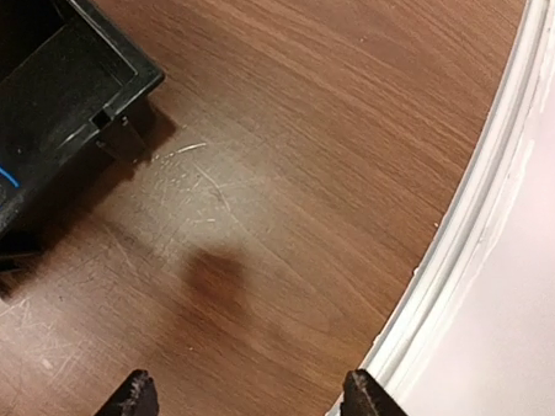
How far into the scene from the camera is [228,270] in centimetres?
25.0

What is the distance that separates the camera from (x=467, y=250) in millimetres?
284

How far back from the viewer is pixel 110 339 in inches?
9.27

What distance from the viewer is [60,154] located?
163mm

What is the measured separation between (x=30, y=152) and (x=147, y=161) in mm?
79

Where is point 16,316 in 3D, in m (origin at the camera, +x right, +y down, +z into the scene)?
(-0.165, 0.074, 0.226)

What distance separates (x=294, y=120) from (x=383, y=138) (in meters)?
0.062

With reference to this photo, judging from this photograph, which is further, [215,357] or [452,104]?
[452,104]

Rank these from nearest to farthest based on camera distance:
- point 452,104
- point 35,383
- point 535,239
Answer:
1. point 35,383
2. point 535,239
3. point 452,104

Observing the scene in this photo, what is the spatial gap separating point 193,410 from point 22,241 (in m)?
0.146

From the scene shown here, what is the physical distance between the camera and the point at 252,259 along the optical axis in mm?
253

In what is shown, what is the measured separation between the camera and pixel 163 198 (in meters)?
0.247

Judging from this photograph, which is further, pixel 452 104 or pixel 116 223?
pixel 452 104

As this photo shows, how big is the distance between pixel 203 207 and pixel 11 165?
129mm

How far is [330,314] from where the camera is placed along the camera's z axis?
0.259 meters

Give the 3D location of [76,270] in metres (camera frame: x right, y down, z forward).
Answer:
(-0.122, 0.040, 0.235)

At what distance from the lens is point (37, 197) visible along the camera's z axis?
0.537 ft

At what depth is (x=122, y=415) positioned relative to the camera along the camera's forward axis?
73 mm

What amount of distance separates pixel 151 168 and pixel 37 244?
3.40 inches

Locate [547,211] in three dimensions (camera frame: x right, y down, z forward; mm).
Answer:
(192, 6, 256)

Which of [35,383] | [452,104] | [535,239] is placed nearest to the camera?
[35,383]

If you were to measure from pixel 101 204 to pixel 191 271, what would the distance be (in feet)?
0.225

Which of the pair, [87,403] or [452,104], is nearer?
[87,403]
